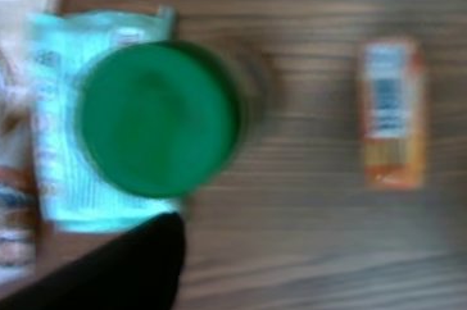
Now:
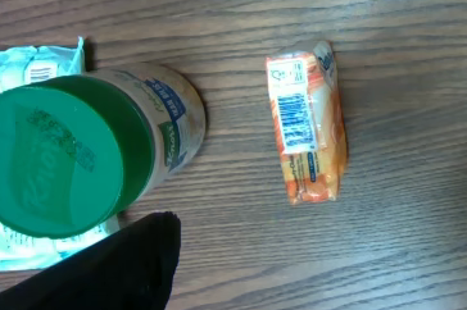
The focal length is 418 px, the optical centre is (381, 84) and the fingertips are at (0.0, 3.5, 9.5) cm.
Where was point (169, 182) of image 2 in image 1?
[240, 160]
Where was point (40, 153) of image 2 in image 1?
[149, 113]
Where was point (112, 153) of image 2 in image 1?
[215, 119]
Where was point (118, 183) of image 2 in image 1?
[215, 150]
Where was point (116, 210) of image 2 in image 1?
[207, 177]
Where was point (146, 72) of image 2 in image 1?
[234, 47]
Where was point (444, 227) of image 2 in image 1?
out of view
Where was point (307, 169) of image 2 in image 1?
[393, 155]
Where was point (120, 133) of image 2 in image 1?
[228, 100]
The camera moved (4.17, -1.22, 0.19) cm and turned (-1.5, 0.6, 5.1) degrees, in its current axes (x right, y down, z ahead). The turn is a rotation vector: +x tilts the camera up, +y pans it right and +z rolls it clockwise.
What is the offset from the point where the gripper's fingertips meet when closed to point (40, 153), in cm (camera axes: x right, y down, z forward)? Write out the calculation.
Same point in image 1: (149, 113)
Lens distortion: small
Corrected for the turn = (149, 113) rotated by (1.5, -0.6, -5.1) degrees = (147, 123)
Shift in x = 147 - 40 = 107 px
Pixels from centre = 147 - 381 = -234 px
Depth = (focal length × move right - pixels from centre × move ahead) / shift = (418 × 4.17 - (-234) × 0.19) / 107 = (1743.06 - (-44.46)) / 107 = 1787.52 / 107 = 16.7 cm
Right of the camera ≈ -13.8 cm
Down from the camera ≈ 2.8 cm
From the fingertips = (right, down, depth) - fingertips = (-13.8, 2.8, 16.7) - (0.0, 3.5, 9.5) = (-13.8, -0.7, 7.2) cm
Would the fingertips close on that exact spot? no
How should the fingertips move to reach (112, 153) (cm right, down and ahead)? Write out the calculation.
Same point in image 1: (215, 119)
Lens distortion: small
Corrected for the turn = (215, 119) rotated by (1.5, -0.6, -5.1) degrees = (214, 123)
Shift in x = 214 - 112 = 102 px
Pixels from centre = 214 - 381 = -167 px
Depth = (focal length × move right - pixels from centre × move ahead) / shift = (418 × 4.17 - (-167) × 0.19) / 102 = (1743.06 - (-31.73)) / 102 = 1774.79 / 102 = 17.4 cm
Right of the camera = (x - centre x) × depth / focal length = (112 - 381) × 17.4 / 418 = -11.2 cm
Down from the camera = (y - centre y) × depth / focal length = (153 - 84) × 17.4 / 418 = 2.9 cm
From the fingertips = (right, down, depth) - fingertips = (-11.2, 2.9, 17.4) - (0.0, 3.5, 9.5) = (-11.2, -0.6, 7.9) cm
Would the fingertips close on that exact spot? no
